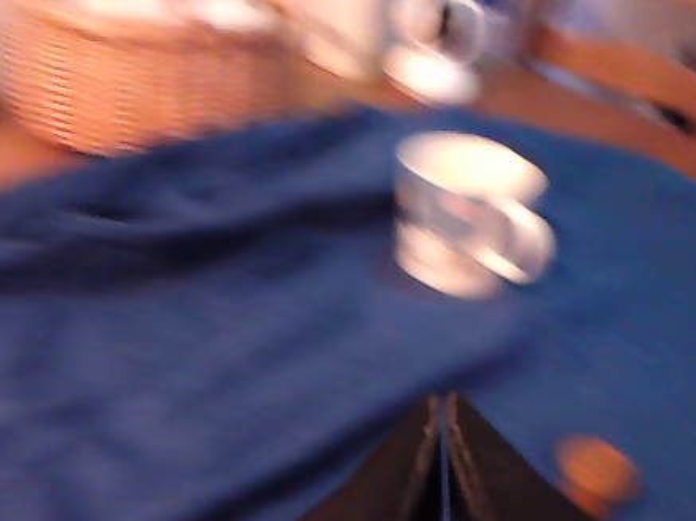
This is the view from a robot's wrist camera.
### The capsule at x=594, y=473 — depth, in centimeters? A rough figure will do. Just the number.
32

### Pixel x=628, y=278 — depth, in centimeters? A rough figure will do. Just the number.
49

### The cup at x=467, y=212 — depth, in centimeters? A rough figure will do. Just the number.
44

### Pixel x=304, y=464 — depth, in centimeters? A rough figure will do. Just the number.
33

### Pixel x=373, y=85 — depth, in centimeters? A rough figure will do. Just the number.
81

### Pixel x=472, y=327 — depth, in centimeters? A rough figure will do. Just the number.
44

